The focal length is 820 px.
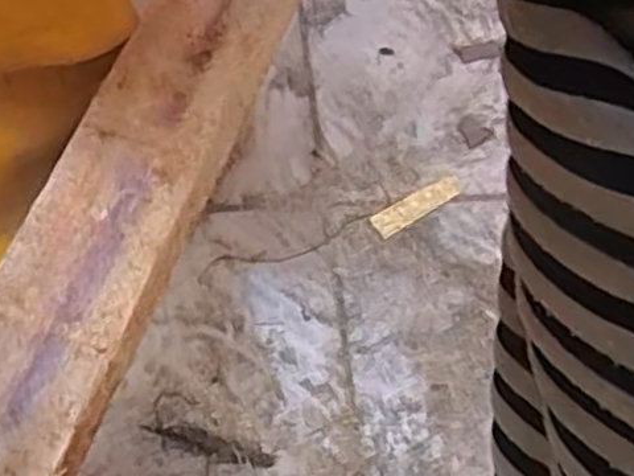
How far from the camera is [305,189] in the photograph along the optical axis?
1.547ft

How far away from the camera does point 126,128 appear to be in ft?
1.165

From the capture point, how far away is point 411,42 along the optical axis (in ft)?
1.745

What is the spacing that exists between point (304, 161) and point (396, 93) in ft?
0.260

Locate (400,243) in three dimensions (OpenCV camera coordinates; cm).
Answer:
(4.7, 0.3, 45.9)

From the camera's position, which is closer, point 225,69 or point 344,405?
point 225,69

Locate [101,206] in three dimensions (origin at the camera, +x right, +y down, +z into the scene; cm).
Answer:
(-9.0, -1.3, 33.7)

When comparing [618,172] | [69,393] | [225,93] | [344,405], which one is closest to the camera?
[618,172]

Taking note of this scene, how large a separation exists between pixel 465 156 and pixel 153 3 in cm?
20.6

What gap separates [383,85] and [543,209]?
0.397 metres

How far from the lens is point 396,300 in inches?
17.35

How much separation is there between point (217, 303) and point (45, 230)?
0.396ft

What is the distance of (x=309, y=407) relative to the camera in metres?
0.406

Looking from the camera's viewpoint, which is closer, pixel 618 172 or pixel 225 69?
pixel 618 172

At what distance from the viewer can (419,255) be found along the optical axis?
455mm

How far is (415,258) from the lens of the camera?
0.454 meters

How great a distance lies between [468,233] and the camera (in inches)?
18.32

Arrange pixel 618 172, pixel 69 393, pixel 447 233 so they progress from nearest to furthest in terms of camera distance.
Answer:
1. pixel 618 172
2. pixel 69 393
3. pixel 447 233

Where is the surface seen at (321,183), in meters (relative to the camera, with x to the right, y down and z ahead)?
(0.003, -0.032, 0.474)

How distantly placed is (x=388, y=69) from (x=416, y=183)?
8.8cm

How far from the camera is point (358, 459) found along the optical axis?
0.396m

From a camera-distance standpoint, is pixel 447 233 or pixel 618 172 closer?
pixel 618 172

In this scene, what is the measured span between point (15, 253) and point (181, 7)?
0.469 ft
